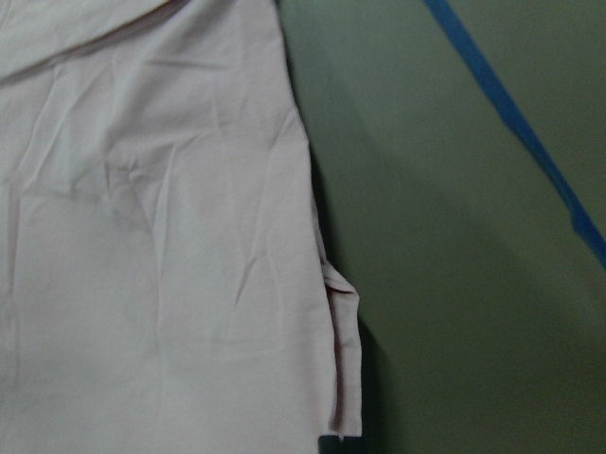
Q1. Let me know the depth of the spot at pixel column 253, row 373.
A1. 251 millimeters.

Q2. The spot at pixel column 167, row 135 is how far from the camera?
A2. 259 millimeters.

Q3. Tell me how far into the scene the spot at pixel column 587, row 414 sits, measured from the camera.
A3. 219 millimeters.

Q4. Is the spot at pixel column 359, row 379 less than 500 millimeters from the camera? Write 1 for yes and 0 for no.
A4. 1

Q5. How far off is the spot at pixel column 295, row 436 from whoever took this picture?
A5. 246 millimeters.

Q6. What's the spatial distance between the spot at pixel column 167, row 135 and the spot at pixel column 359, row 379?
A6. 178 millimeters.

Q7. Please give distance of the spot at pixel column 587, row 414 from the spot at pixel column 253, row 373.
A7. 175 millimeters.

